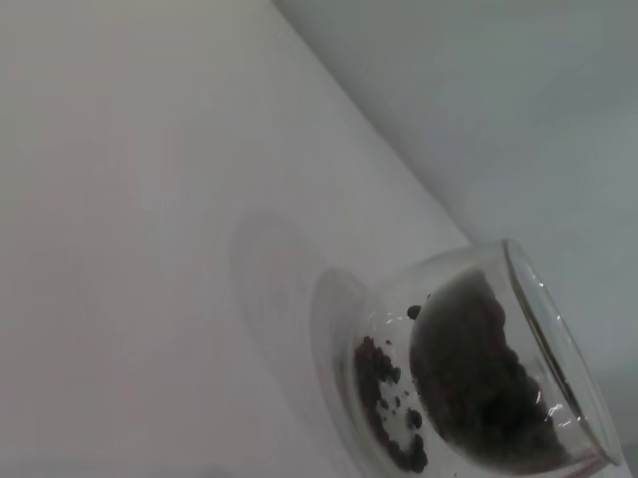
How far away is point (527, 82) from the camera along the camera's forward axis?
0.484 metres

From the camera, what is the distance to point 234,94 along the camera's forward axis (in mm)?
288

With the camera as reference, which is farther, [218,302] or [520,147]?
[520,147]

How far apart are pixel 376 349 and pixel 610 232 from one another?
1.548 feet

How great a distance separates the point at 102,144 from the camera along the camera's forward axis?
18.6cm

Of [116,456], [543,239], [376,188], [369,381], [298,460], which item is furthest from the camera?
[543,239]

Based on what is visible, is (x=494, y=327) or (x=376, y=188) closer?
(x=494, y=327)

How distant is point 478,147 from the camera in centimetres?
53.4

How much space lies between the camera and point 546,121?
518 mm

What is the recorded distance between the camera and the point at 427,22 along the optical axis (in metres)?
0.435

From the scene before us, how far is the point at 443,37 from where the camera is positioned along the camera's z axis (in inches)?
17.53

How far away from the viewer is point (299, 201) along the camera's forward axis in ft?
0.969

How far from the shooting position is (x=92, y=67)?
0.201 meters

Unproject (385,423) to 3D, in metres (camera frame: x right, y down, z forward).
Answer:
(0.031, 0.077, 0.256)

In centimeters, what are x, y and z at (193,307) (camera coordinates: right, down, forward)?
(-3.7, 2.0, 18.8)

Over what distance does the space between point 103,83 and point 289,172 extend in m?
0.117

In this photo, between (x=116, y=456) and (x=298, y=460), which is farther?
(x=298, y=460)

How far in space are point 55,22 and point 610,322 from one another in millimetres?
767

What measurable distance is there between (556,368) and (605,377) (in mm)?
802

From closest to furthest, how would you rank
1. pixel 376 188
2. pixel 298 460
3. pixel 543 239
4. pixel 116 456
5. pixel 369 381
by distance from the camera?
pixel 116 456 < pixel 298 460 < pixel 369 381 < pixel 376 188 < pixel 543 239

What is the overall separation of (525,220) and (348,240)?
1.146 feet

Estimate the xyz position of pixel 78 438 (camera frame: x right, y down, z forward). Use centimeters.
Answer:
(-5.1, 4.3, 13.3)

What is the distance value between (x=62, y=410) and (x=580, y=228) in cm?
60.3
